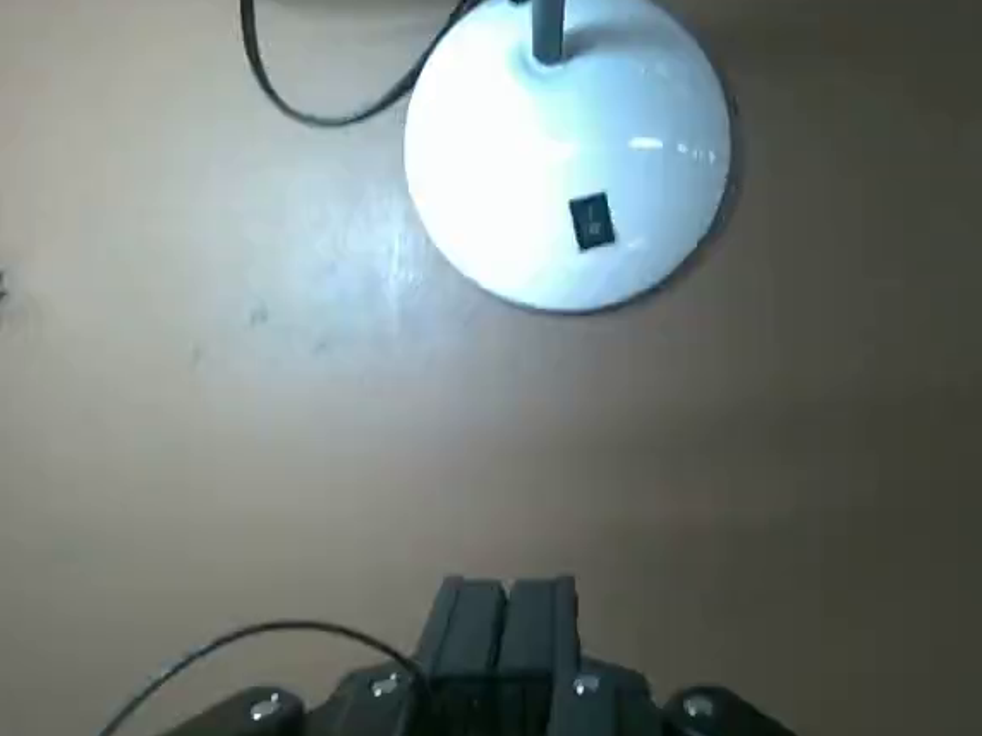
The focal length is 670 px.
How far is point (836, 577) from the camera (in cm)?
30.8
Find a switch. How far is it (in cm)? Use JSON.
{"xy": [593, 222], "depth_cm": 28.6}
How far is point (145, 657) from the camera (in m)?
0.312
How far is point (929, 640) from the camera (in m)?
0.310
